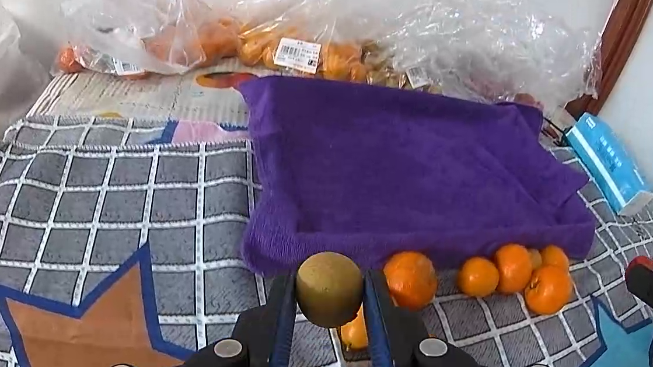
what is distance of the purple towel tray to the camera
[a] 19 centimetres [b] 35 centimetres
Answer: [b] 35 centimetres
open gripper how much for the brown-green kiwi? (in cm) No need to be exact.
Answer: 2 centimetres
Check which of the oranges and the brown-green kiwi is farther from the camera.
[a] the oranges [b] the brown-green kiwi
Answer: [a] the oranges
